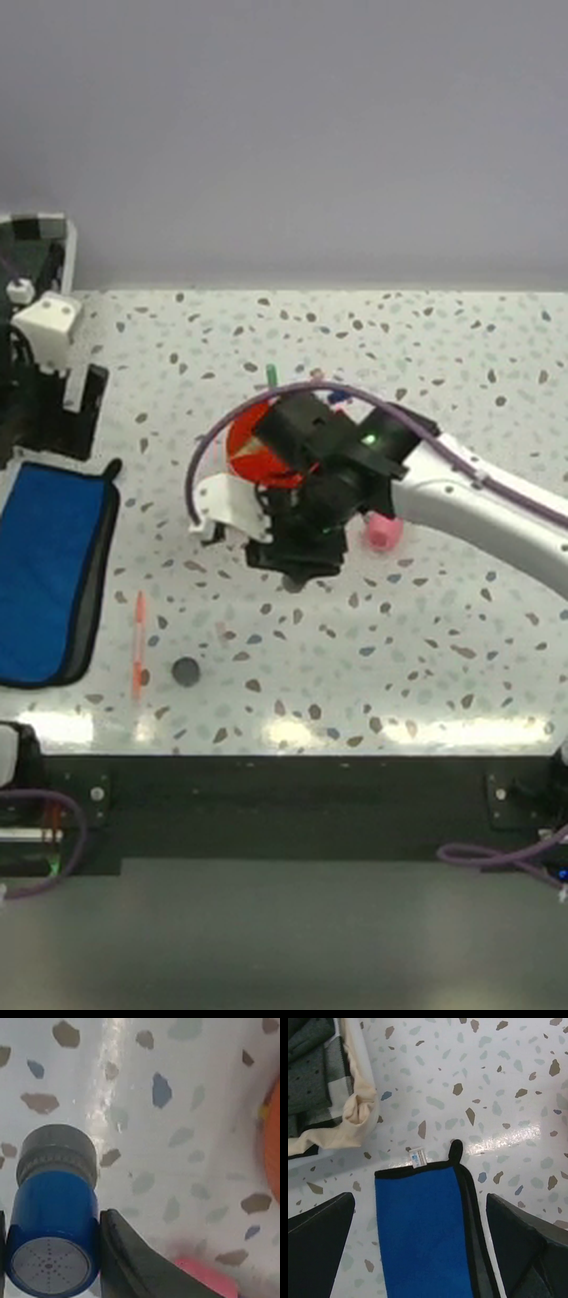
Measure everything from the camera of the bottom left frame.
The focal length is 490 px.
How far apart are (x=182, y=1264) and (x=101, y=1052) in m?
0.141

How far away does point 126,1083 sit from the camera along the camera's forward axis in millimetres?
273

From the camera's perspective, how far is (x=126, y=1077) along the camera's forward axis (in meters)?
0.271

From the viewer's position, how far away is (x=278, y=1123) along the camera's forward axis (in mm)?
262

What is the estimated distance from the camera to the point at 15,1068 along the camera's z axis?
258 millimetres

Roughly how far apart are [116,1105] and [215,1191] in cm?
8.3

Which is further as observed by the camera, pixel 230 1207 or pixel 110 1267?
pixel 230 1207

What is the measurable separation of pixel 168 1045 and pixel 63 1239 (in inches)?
6.58

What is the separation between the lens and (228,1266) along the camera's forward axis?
0.334 metres

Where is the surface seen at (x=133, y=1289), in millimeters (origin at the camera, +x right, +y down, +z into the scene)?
(-1, 23, 86)

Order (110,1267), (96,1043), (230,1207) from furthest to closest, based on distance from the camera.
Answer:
(230,1207), (96,1043), (110,1267)

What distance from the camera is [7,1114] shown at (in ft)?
0.874

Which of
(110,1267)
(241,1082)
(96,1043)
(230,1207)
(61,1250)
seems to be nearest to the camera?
(110,1267)

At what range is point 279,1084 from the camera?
270 millimetres

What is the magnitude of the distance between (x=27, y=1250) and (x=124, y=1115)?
161 millimetres

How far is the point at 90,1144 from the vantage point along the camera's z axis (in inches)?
7.04

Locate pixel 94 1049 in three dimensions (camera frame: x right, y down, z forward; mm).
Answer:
(-25, -58, 262)

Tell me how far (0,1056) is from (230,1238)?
0.182 meters

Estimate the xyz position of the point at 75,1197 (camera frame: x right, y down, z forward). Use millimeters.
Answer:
(-19, 11, 142)

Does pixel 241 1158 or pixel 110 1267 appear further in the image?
pixel 241 1158

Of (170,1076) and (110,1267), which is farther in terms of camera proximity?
(170,1076)

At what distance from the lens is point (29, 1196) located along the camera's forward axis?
5.57 inches

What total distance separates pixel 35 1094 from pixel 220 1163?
0.383 ft
